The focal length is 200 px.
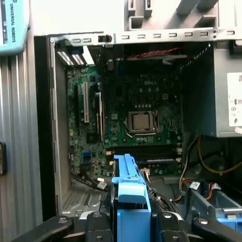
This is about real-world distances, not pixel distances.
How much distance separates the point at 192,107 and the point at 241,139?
0.396ft

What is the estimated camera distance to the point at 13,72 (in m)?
0.447

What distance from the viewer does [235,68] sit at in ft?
0.963

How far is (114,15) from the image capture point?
0.448 metres

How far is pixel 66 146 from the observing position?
1.371ft

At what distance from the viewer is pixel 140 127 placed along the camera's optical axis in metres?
0.430

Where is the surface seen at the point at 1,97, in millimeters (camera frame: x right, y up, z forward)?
(-274, 55, 449)

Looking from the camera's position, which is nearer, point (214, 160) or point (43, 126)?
point (43, 126)

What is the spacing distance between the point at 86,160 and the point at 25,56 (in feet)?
0.901

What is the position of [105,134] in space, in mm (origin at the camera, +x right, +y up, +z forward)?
(-34, -30, 434)

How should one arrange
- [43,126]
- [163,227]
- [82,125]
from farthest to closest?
[82,125]
[43,126]
[163,227]

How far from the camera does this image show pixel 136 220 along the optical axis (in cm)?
12.1

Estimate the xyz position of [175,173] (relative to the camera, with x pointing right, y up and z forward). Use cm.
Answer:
(12.0, -11.6, 44.0)

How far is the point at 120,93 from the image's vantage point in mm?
435

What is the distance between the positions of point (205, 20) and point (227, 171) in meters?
0.306

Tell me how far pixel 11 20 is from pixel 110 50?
25.3 cm

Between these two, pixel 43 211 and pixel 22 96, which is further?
pixel 22 96

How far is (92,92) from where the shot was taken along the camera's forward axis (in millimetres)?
431

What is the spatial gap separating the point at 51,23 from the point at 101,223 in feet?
1.526

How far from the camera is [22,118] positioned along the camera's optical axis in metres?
0.448

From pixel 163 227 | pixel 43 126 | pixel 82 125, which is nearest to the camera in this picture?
pixel 163 227

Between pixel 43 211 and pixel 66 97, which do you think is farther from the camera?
pixel 66 97

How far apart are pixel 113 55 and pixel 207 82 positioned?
164mm
